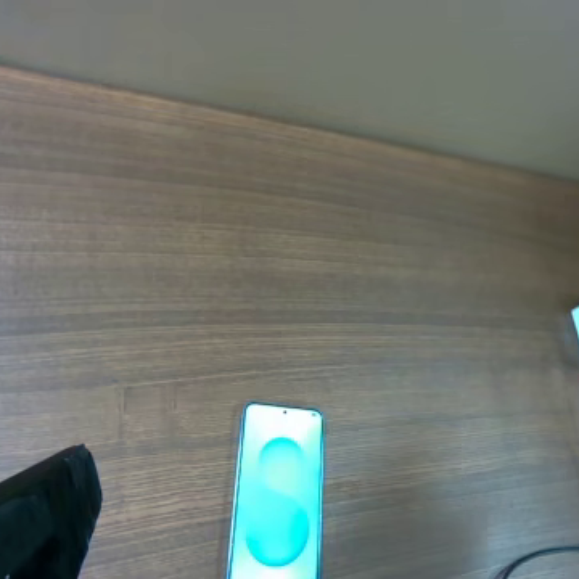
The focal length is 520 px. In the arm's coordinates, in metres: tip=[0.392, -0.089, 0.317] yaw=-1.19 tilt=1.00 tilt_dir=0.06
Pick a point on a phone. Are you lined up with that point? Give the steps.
Phone: at (279, 489)
Spot straight below the gripper: (142, 530)
Error right in the image ≈ 0.095 m
Error up in the image ≈ 0.033 m
Image right, in the arm's axes = (cos(yaw), sin(yaw)) = (cos(-1.19), sin(-1.19)) = (0.372, -0.928)
Image up, in the arm's axes = (-sin(yaw), cos(yaw)) = (0.928, 0.372)
Move = error right × image right + error up × image up = 0.095 × (0.372, -0.928) + 0.033 × (0.928, 0.372) = (0.066, -0.076) m
Goal = tip + move = (0.392, -0.089) + (0.066, -0.076) = (0.458, -0.165) m
Length of the move = √(0.066² + (-0.076)²) = 0.101 m
Lined up (within 0.02 m)? 0.101 ≥ 0.02, so no
